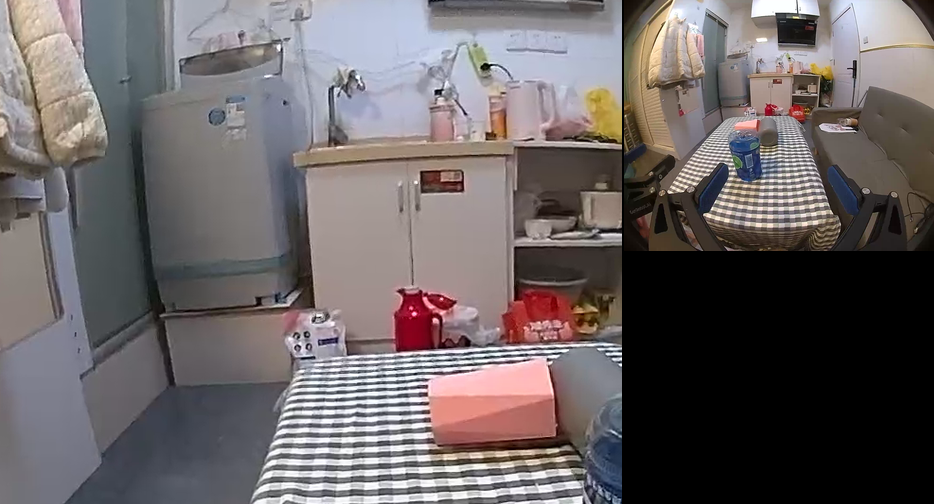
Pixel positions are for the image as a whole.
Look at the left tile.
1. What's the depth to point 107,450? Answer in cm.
165.5 cm.
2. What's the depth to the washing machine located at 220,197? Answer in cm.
202.3 cm.
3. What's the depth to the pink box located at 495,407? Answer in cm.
40.9 cm.
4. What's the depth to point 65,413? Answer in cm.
145.5 cm.
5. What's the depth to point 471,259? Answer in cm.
199.1 cm.
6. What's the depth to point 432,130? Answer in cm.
209.5 cm.
